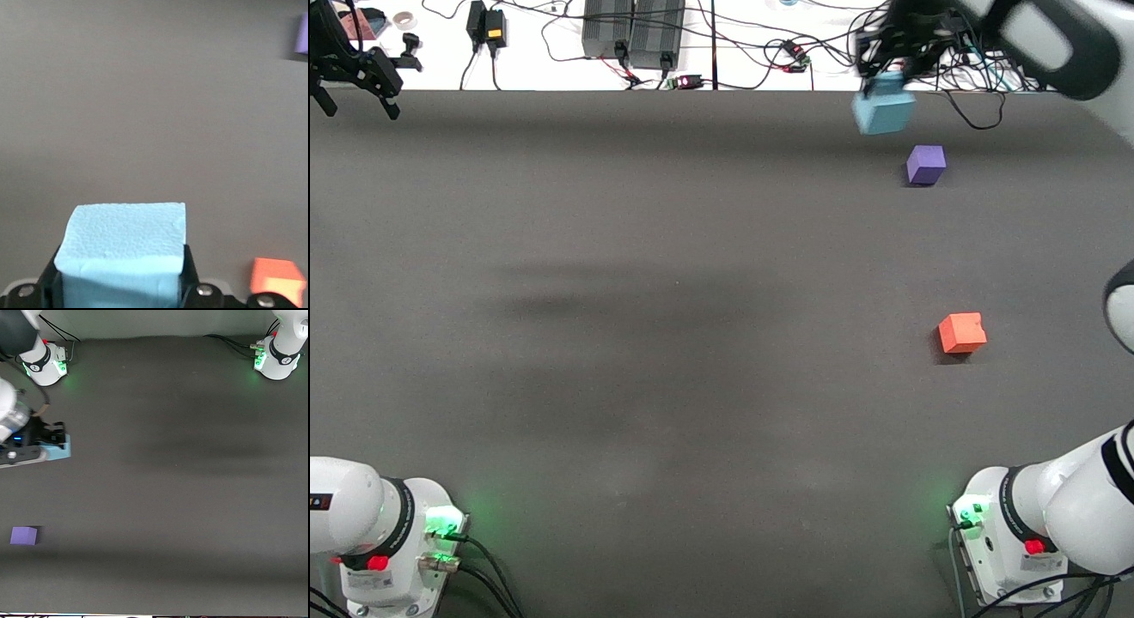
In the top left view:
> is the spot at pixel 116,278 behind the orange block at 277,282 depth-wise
Nope
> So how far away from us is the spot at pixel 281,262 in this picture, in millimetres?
604
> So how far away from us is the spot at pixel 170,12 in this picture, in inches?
20.7
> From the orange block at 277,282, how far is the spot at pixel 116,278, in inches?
19.8
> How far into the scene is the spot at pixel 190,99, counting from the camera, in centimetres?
55.4
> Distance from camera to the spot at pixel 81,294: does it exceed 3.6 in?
Yep
